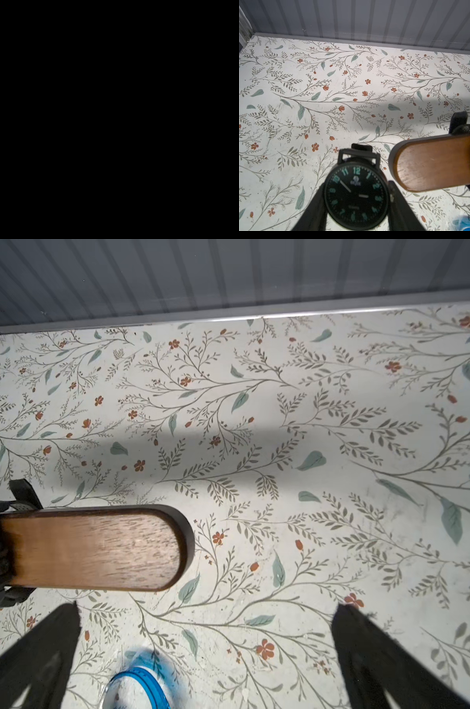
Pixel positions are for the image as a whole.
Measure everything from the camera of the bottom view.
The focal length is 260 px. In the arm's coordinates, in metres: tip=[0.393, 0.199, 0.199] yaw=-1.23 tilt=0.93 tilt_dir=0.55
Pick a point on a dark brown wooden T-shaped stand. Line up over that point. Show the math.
Dark brown wooden T-shaped stand: pixel (97, 548)
Where the gripper would land: (260, 608)
Offset right in the picture ≈ -0.079 m
Offset up in the picture ≈ 0.032 m
Picture right, in the arm's axes = (cos(yaw), sin(yaw)) = (cos(-1.23), sin(-1.23)) = (0.334, -0.942)
Picture up, in the arm's axes = (-sin(yaw), cos(yaw)) = (0.942, 0.334)
Move = offset right × picture right + offset up × picture up = -0.079 × (0.334, -0.942) + 0.032 × (0.942, 0.334) = (0.004, 0.085) m
New position = tip + move = (0.393, 0.199) + (0.004, 0.085) = (0.397, 0.284) m
Distance to move = √(0.004² + 0.085²) = 0.085 m
Lined up already (within 0.02 m)? 0.085 ≥ 0.02, so no
